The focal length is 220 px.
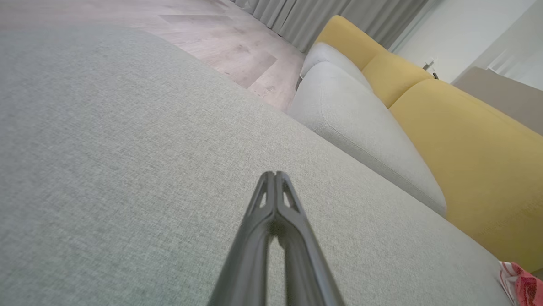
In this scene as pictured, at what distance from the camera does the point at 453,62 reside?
170.1cm

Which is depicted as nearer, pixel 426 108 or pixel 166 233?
pixel 166 233

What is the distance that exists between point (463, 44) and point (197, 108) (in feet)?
7.581

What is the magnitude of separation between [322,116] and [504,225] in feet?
2.037

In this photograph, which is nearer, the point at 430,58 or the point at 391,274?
the point at 391,274

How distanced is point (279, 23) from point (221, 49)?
213.8 centimetres

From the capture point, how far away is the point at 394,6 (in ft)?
9.679

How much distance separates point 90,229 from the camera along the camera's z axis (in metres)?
0.122

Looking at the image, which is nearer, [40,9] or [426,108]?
[40,9]

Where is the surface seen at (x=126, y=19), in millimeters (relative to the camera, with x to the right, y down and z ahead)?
(-744, -685, 1142)

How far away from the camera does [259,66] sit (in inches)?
68.95

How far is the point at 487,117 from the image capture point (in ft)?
2.794

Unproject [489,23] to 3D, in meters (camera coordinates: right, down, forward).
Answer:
(1.610, -0.958, 1.565)

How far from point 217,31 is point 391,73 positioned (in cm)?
145.8

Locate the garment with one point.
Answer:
(529,292)

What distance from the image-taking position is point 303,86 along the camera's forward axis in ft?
3.988

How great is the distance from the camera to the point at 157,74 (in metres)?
0.271

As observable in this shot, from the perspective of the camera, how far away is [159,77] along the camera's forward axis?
0.268 meters
